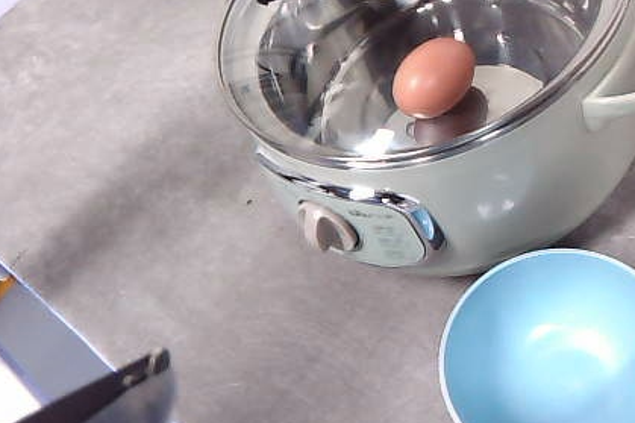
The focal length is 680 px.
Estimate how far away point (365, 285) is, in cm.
45.8
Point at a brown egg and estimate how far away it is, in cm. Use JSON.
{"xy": [432, 78], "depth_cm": 41.8}
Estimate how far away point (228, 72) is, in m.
0.398
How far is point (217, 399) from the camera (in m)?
0.445
